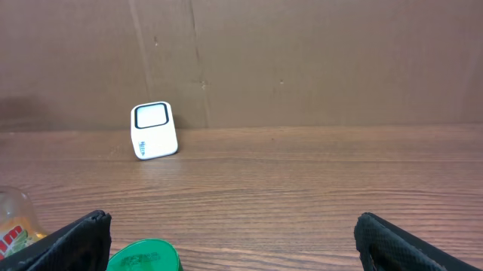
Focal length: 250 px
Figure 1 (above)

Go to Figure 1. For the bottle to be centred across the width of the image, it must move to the right.
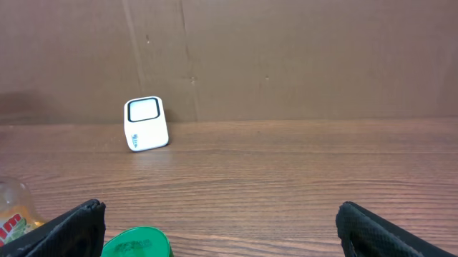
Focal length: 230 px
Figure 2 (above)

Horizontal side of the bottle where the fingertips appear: right
